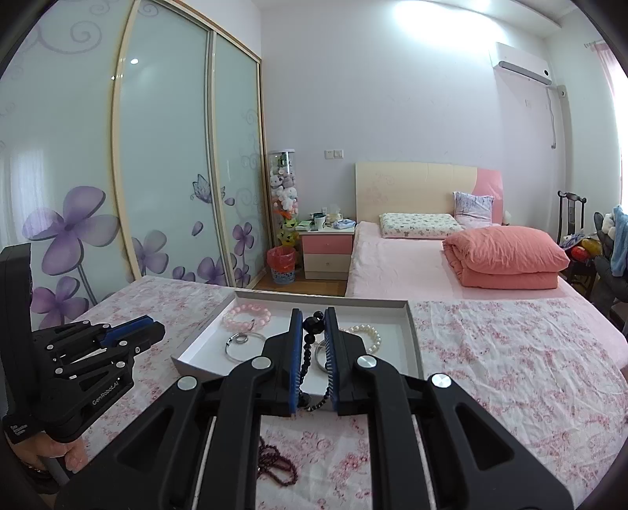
Question: Estimate depth: the spot at <348, 171>. [centimeters] Return JSON.
Answer: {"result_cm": 215.9}

Question: Estimate depth: the spot at <336, 381>. [centimeters] Return JSON.
Answer: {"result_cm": 7.0}

Question: Estimate depth: the spot at <420, 59>. [centimeters] Return JSON.
Answer: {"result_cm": 159.2}

Question: Estimate depth: the spot at <271, 452>. [centimeters] Return JSON.
Answer: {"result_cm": 18.1}

Question: Estimate depth: the spot at <446, 302>. [centimeters] Return JSON.
Answer: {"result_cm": 42.5}

Question: Estimate depth: the spot at <212, 275>. [centimeters] Return JSON.
Answer: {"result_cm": 159.0}

Question: Tell me how far into the scene the spot at <515, 302> sits, measured from the camera. [centimeters] Return JSON.
Answer: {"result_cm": 37.8}

Question: How far off is the spot at <446, 302> from the spot at <515, 302>? [centimeters] Return JSON.
Answer: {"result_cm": 17.5}

